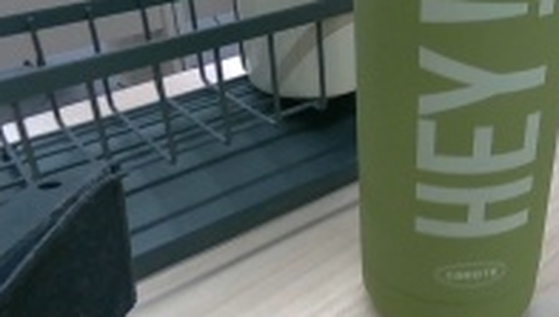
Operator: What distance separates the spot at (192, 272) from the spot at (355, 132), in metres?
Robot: approximately 0.124 metres
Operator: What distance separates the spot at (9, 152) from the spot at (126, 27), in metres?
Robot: approximately 1.483 metres
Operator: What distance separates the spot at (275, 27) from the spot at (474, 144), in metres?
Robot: approximately 0.125 metres
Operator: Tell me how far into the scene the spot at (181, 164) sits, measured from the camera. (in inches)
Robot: approximately 12.7 inches
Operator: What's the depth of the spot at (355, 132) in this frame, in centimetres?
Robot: approximately 35.3 centimetres
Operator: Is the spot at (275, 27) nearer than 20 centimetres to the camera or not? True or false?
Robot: false
